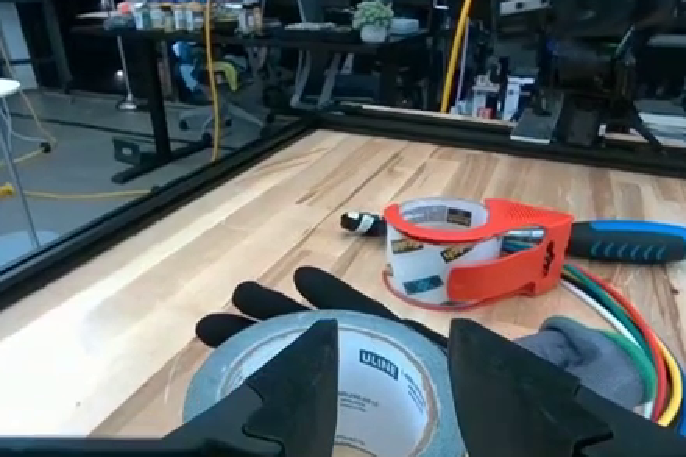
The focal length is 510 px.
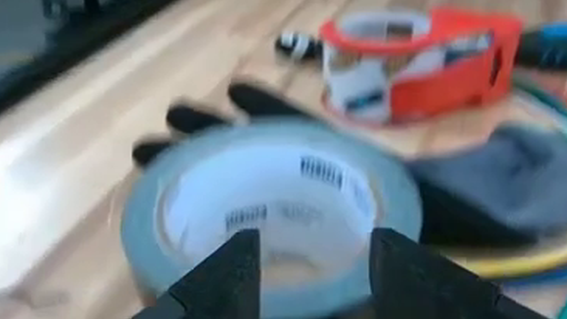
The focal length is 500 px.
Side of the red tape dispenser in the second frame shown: right.
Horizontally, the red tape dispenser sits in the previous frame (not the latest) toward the right.
